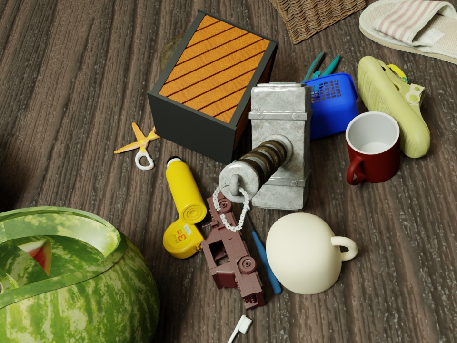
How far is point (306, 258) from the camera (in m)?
0.534
